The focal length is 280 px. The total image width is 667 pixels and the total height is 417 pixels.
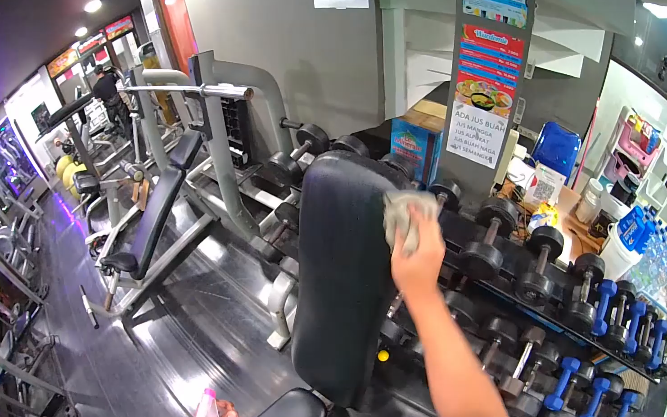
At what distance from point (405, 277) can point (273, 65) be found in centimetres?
176.7

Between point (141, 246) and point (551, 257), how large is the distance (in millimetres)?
2380

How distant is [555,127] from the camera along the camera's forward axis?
5.435ft

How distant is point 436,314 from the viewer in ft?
1.202

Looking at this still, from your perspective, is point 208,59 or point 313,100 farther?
point 313,100

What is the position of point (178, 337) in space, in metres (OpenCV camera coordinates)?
(-1.102, 0.884, 1.592)

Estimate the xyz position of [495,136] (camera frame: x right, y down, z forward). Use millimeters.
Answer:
(600, -282, 886)

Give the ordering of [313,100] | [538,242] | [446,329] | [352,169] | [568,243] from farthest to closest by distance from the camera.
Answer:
[313,100], [568,243], [538,242], [352,169], [446,329]

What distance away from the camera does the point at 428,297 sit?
37.4cm

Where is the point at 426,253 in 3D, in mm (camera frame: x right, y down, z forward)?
(132, 62, 375)

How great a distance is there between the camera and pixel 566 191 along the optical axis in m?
1.111

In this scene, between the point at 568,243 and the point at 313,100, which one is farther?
the point at 313,100

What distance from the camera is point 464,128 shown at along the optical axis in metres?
0.956

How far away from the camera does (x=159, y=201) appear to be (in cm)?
177.6

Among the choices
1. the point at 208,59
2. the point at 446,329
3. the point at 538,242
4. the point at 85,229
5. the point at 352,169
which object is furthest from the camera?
the point at 85,229

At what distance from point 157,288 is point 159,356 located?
604mm

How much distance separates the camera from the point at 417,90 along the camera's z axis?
56.43 inches

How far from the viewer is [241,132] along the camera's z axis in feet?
7.019

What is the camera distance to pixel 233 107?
2.013 metres

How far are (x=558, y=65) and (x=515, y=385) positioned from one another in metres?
1.859

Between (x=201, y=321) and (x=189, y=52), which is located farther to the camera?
(x=189, y=52)

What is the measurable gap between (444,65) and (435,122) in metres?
0.340

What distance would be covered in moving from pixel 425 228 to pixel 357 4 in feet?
3.762
